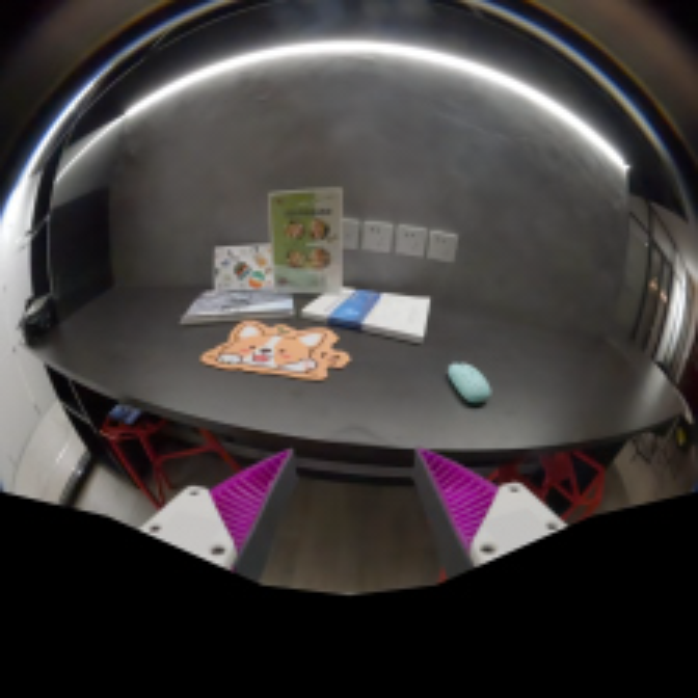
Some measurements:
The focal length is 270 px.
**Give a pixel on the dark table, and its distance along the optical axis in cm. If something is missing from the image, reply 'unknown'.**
[188, 406], 36.5 cm

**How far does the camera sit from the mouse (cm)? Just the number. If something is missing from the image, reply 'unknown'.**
42.9

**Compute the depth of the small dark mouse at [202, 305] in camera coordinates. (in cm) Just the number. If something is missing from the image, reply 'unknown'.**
unknown

